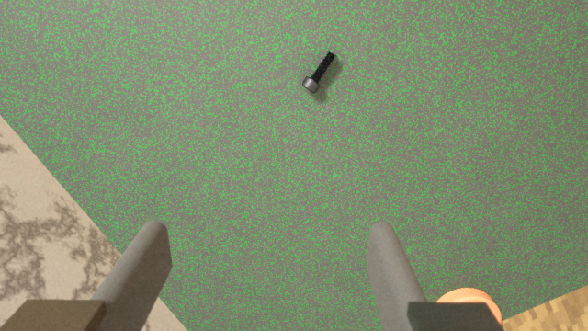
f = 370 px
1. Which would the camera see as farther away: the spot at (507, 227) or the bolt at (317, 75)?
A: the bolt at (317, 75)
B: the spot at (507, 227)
B: the spot at (507, 227)
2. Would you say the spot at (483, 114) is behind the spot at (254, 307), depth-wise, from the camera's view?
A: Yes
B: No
B: No
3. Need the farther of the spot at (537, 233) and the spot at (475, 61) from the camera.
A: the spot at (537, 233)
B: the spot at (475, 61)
A: the spot at (537, 233)
